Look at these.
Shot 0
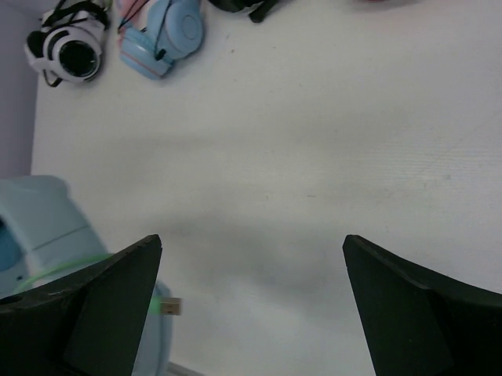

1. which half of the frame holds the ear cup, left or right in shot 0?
Left
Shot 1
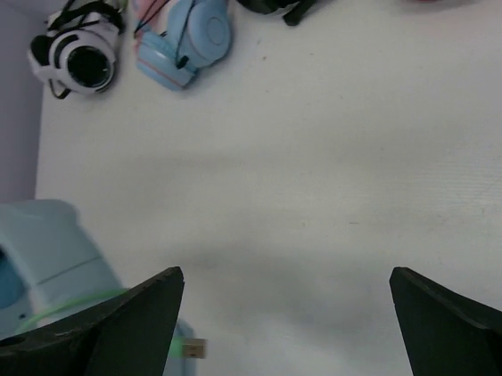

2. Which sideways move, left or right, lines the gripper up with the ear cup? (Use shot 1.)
Left
